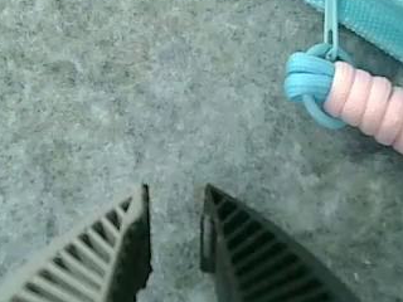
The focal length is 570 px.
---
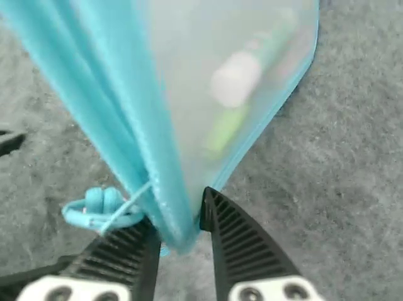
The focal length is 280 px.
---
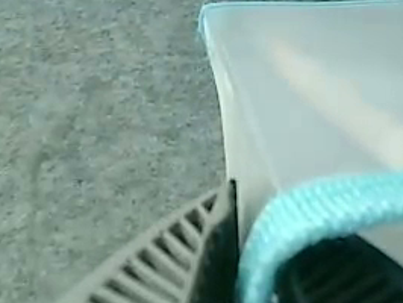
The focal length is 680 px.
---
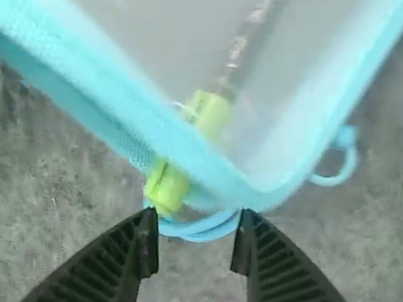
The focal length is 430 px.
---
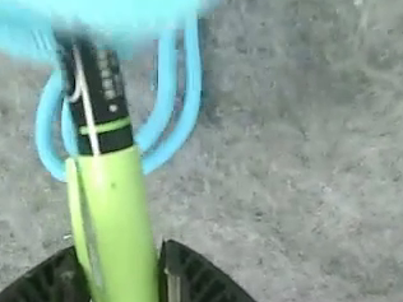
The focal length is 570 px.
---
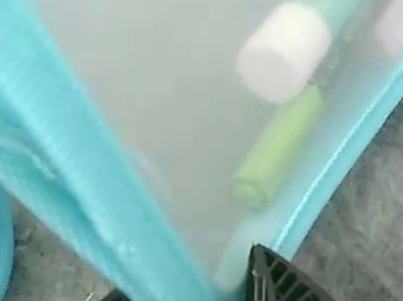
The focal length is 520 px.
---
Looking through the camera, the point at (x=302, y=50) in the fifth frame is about 0.198 meters away.
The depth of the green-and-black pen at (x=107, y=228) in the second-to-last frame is 0.114 meters.
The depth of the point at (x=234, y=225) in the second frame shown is 0.104 meters.
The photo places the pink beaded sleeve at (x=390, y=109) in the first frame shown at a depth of 0.139 meters.
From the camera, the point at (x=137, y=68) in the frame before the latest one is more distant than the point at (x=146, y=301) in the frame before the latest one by 0.076 meters.
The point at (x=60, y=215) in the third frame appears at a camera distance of 0.267 meters.
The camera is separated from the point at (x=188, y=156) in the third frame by 0.275 meters.
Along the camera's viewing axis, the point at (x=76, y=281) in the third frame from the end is 0.096 meters out.
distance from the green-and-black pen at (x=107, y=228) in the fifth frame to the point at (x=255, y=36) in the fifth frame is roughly 0.104 meters
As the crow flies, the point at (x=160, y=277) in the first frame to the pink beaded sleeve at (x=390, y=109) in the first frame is 0.072 meters.
